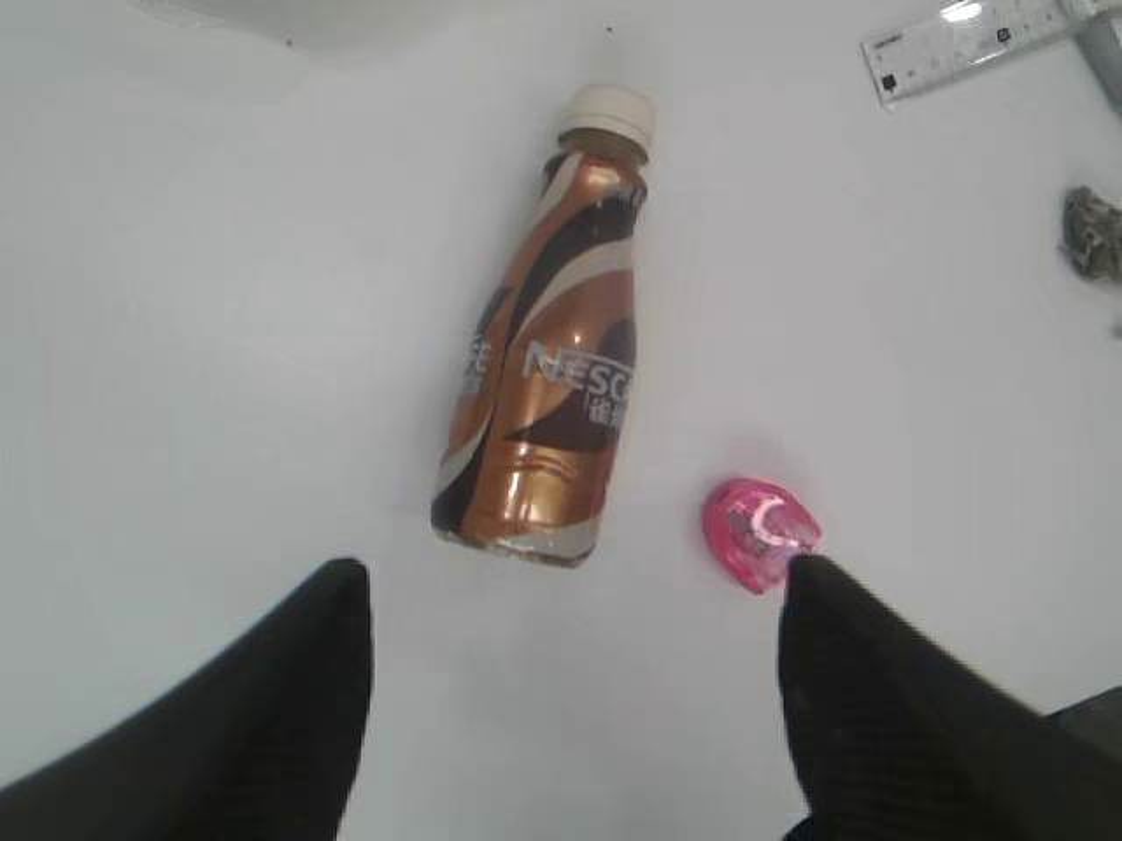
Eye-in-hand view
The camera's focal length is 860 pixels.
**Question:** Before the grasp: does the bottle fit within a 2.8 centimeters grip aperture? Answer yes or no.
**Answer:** No

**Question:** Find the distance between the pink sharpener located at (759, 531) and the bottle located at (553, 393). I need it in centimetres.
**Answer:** I get 10.7 centimeters.

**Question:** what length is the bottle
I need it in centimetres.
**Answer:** 16.0 centimeters end to end.

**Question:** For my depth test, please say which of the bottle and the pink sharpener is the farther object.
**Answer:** That's the pink sharpener.

